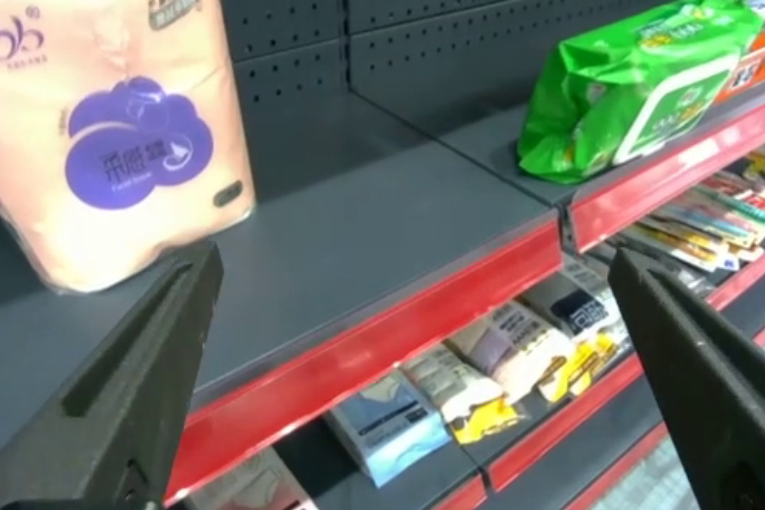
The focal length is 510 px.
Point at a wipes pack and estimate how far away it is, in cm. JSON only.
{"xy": [645, 85], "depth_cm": 35.3}
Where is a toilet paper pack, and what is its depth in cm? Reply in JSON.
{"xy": [104, 139], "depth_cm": 29.3}
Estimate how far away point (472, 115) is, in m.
0.526
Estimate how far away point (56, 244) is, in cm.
31.9
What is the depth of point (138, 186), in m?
0.319
